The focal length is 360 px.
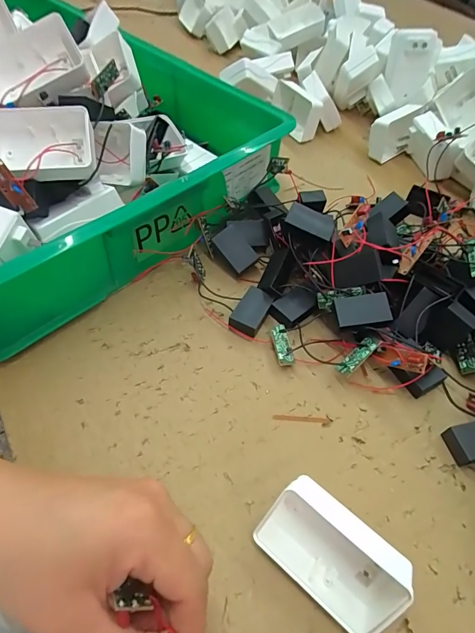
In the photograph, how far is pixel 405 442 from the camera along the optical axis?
0.964 ft

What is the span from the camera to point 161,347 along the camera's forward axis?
1.126ft

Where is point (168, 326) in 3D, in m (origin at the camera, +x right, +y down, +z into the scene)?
(-0.067, 0.012, 0.359)

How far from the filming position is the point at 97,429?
0.964ft

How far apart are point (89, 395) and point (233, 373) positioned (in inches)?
4.96

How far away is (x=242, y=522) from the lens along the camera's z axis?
25.4 cm

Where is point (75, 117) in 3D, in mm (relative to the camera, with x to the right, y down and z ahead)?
(-145, -176, 346)

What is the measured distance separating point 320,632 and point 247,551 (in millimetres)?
65

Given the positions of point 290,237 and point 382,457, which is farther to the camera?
point 290,237

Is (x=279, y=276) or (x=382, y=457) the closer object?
(x=382, y=457)

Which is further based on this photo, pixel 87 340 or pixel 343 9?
pixel 343 9

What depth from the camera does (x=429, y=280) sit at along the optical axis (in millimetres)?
332

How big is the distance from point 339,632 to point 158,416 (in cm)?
19.6

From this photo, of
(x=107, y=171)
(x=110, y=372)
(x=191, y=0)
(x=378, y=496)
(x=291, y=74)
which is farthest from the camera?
(x=191, y=0)

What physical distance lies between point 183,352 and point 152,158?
22.8 cm

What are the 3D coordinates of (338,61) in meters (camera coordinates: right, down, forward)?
(0.162, -0.405, 0.617)

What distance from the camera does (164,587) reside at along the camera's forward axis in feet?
0.479

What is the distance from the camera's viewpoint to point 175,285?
39.4 cm

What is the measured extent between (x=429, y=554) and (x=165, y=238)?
356mm

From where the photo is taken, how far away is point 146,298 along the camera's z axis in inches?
14.99

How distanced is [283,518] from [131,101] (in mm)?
477

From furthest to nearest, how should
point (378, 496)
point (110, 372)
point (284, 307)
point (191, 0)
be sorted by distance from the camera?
point (191, 0) > point (284, 307) > point (110, 372) > point (378, 496)

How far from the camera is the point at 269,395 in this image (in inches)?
12.49
